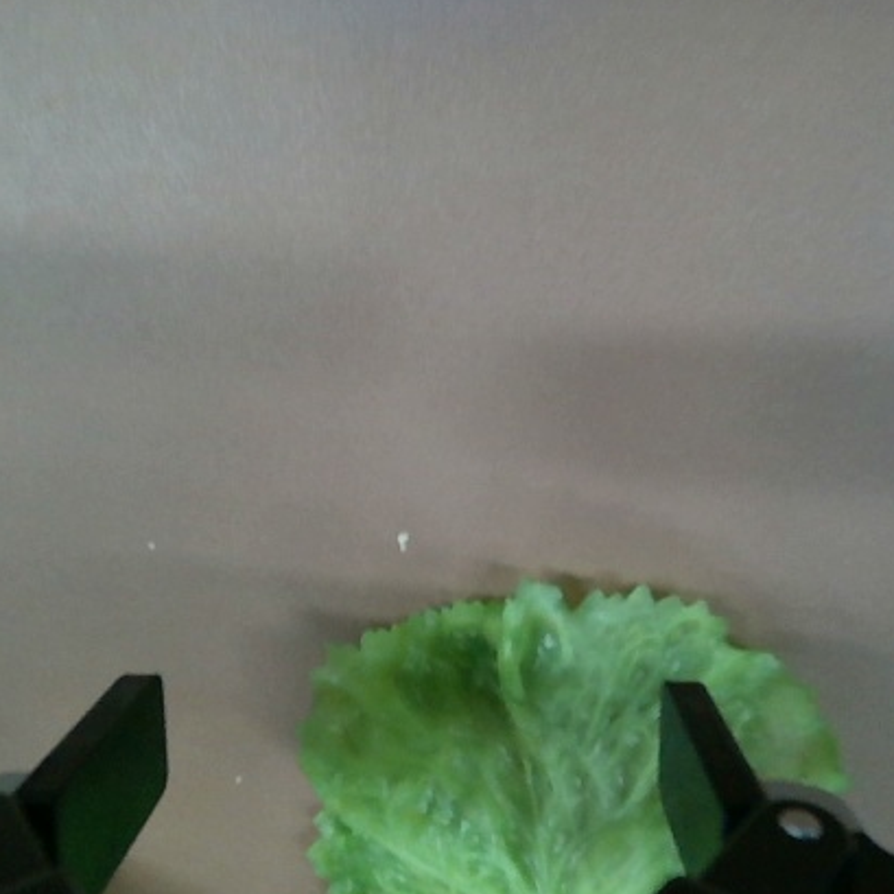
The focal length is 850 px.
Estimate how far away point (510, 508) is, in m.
0.187
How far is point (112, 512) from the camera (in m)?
0.198
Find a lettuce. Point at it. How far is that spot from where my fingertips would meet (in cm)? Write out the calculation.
Where the fingertips would meet: pixel (419, 700), depth ≈ 16.4 cm
Lettuce: pixel (477, 744), depth ≈ 17.8 cm
Ahead = object depth − fingertip depth = 17.8 − 16.4 = 1.4 cm
Right of the fingertips ≈ 1.1 cm
Down from the fingertips ≈ 1.4 cm
Total distance = √(ahead² + right² + down²) = √(1.4² + 1.1² + 1.4²) = 2.3 cm
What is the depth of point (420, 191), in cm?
17.9
